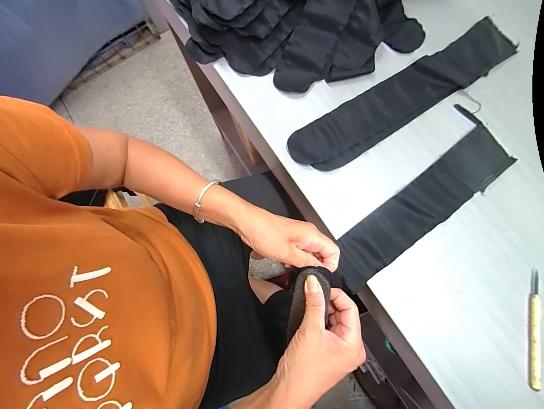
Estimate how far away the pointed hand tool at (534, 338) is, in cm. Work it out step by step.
Opposite edges: (533, 270), (534, 391)
Physical size parallel to the image plane: about 15.8 cm
Apparent size = sqrt((534 - 533)^2 + (391 - 270)^2) = 121 px
Focal length: about 240 px
Distance from the camera = focal length * physical size / apparent size = 240 * 15.8 / 121 = 31.3 cm
